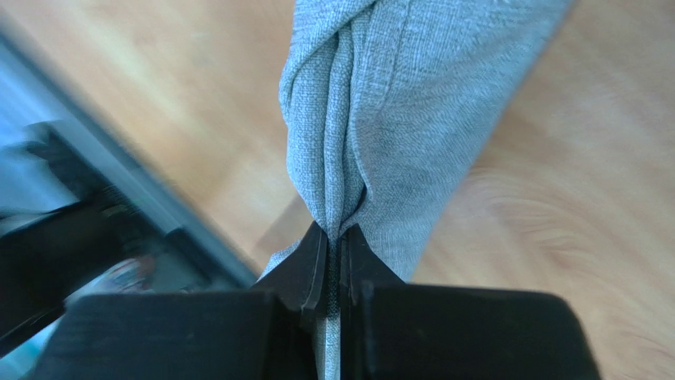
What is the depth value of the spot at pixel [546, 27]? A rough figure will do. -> It's 12 cm away.
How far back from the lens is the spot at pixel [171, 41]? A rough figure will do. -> Its depth is about 20 cm.
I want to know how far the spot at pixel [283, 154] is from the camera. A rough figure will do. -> It's 20 cm away.
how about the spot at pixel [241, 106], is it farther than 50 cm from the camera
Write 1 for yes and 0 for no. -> 0
